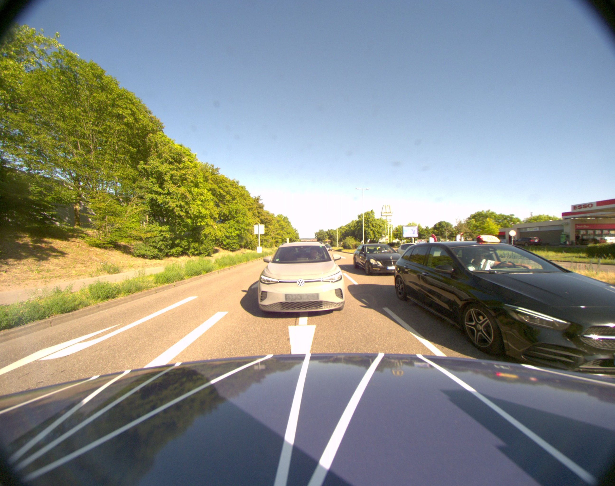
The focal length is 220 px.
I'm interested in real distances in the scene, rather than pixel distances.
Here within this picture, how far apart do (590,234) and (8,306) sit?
6216 centimetres

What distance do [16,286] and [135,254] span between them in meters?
6.56

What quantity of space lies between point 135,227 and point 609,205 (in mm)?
48794

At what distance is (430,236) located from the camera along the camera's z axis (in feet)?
210

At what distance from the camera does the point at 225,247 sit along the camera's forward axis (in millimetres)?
28928

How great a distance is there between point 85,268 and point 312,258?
39.5 feet

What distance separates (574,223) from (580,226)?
1.48m

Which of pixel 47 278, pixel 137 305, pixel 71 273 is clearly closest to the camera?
pixel 137 305

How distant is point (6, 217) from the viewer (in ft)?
36.2

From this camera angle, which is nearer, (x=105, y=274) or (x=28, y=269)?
(x=28, y=269)

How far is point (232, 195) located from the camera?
30932mm

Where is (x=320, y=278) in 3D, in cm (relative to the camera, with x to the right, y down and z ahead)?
(25, 68, 439)

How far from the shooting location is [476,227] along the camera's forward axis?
213ft

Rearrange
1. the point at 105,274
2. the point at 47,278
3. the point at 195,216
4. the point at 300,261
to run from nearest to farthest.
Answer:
the point at 300,261 < the point at 47,278 < the point at 105,274 < the point at 195,216

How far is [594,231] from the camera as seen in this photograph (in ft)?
114

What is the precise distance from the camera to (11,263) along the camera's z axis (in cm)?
861

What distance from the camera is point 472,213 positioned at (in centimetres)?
6559

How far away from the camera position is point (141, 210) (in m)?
16.4

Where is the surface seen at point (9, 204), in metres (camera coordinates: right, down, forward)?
(-13.42, -1.81, 9.69)

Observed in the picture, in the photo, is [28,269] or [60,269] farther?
[60,269]

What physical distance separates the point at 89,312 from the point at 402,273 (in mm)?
7944

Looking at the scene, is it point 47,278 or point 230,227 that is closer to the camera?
point 47,278

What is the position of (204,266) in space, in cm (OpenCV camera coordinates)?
(-562, 112, 1164)
